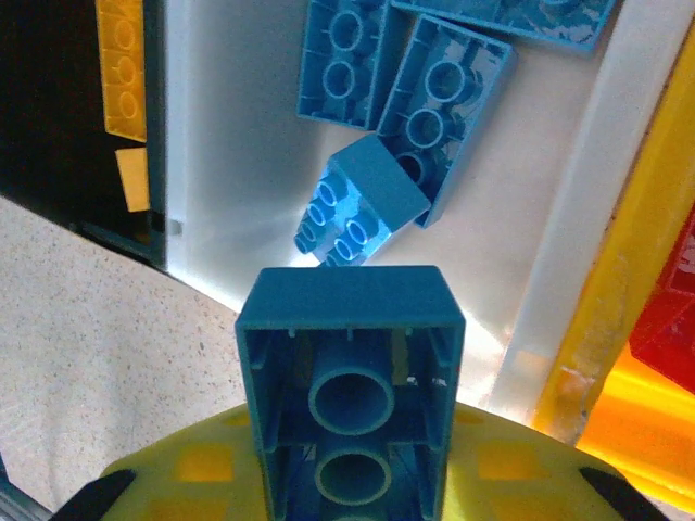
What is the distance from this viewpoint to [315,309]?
6.9 cm

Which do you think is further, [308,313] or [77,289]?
[77,289]

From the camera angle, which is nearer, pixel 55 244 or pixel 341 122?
pixel 341 122

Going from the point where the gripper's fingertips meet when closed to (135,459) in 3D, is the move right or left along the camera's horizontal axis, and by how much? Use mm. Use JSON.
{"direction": "left", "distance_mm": 35}

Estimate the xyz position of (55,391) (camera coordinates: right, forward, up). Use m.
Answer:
(-0.283, 0.406, -0.122)

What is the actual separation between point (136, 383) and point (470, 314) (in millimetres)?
275

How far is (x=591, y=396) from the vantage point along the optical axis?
0.088 meters

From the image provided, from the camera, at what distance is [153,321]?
0.970ft

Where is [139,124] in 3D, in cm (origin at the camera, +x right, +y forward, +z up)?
(-10.6, 21.4, 7.1)

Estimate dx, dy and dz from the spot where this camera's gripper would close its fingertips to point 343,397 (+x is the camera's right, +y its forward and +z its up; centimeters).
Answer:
(-0.2, -1.5, 1.0)

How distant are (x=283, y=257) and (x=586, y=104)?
130mm

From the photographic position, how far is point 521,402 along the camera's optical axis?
0.097m

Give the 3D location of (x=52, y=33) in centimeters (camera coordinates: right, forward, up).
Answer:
(-13.7, 19.5, 10.7)

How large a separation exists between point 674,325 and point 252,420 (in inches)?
4.94

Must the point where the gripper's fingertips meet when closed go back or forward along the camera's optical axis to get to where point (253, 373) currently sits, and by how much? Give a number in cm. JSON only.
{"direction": "back", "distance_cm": 2.4}

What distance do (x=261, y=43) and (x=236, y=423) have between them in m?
0.119

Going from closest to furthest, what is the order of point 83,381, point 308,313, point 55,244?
point 308,313
point 55,244
point 83,381

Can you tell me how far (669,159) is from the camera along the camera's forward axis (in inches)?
2.84

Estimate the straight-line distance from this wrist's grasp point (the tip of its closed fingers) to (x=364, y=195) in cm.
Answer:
7.3

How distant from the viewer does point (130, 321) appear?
310 mm

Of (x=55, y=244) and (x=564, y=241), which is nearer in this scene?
(x=564, y=241)

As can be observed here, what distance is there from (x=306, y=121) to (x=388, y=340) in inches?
4.77

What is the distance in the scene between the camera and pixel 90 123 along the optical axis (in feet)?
0.720

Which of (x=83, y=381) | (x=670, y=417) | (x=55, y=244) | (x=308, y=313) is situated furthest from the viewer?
(x=83, y=381)

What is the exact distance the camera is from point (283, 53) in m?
0.149

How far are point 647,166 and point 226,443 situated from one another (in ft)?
0.286

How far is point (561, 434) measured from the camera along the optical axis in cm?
9.3
